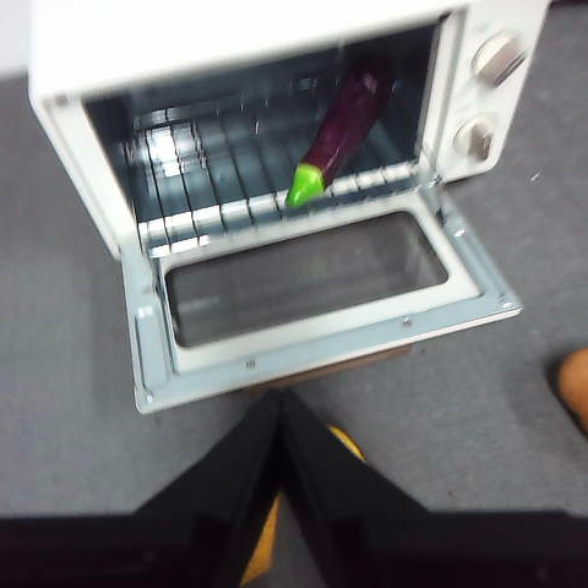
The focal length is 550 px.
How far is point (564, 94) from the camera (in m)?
0.610
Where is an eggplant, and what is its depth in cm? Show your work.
Position in the image: (360, 101)
Opposite edges: (321, 124), (361, 145)
Apparent span = √((361 − 321)² + (145 − 124)²) = 45 px
Physical span ≈ 3.8 cm
Distance = focal length × physical span ÷ apparent span = 550 × 3.8 ÷ 45 = 46.4 cm
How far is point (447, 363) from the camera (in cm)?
44.5
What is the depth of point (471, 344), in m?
0.452
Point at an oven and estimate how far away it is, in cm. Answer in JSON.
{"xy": [180, 113], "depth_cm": 56.7}
